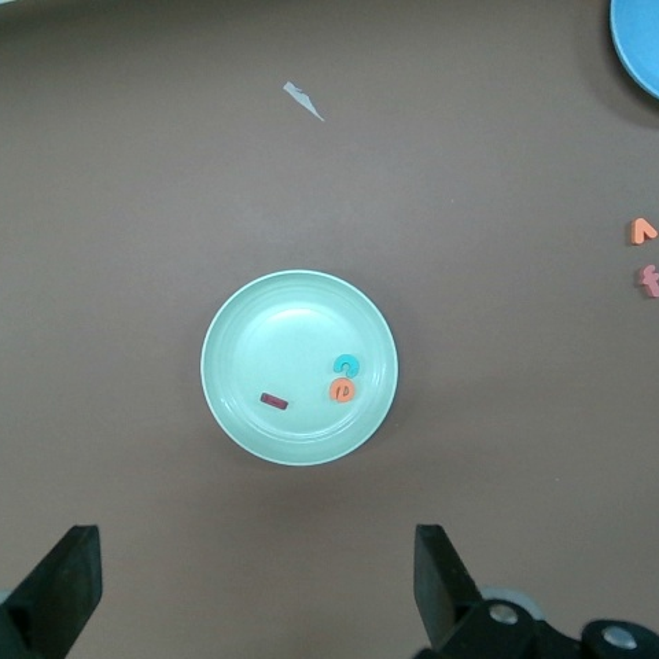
Q: Give me the depth of the green plate near x=278, y=337.
A: 21.8 in
